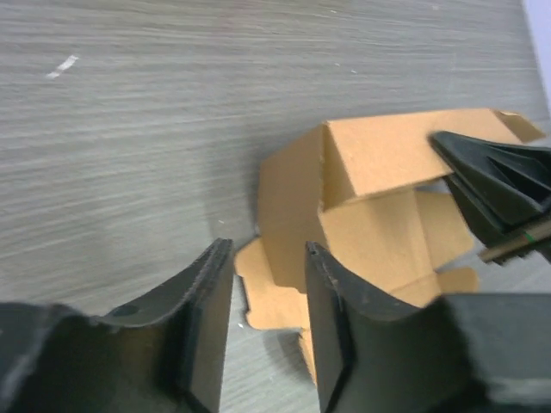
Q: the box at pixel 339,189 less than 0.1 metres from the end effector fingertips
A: Yep
